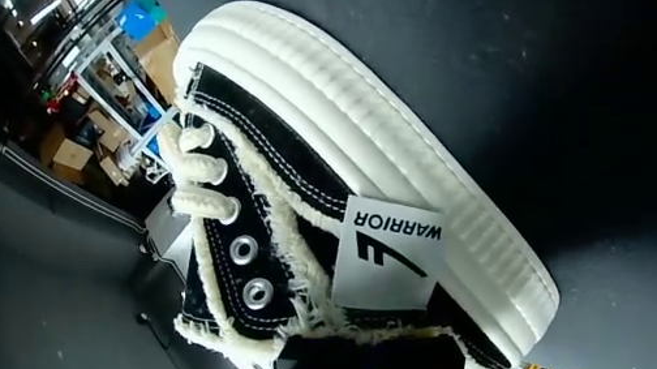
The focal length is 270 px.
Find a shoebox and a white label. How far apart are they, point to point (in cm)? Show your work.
Shoebox: pixel (157, 50), depth: about 50.5 cm
White label: pixel (391, 257), depth: about 8.8 cm
Offset across the image: about 74.9 cm
Depth offset = 50.5 - 8.8 = 41.7 cm
Straight-line distance = sqrt(offset across the image^2 + depth offset^2) = sqrt(74.9^2 + 41.7^2) = 85.7 cm
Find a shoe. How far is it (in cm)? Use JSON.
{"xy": [290, 128], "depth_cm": 8.9}
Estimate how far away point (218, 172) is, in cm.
9.8
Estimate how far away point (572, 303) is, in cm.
9.3
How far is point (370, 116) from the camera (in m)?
0.088
